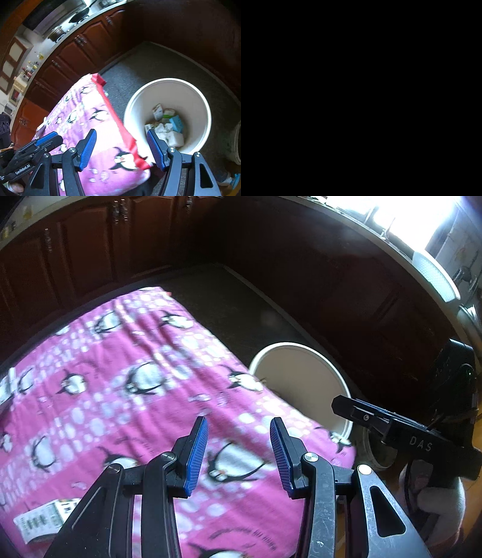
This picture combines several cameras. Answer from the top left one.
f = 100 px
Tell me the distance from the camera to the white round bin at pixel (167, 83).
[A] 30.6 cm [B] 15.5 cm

A

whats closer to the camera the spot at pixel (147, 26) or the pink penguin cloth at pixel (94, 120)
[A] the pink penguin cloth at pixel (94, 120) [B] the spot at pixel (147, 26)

A

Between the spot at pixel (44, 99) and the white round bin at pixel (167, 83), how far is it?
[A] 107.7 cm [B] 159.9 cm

B

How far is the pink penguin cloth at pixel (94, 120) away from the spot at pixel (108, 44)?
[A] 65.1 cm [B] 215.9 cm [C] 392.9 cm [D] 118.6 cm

D

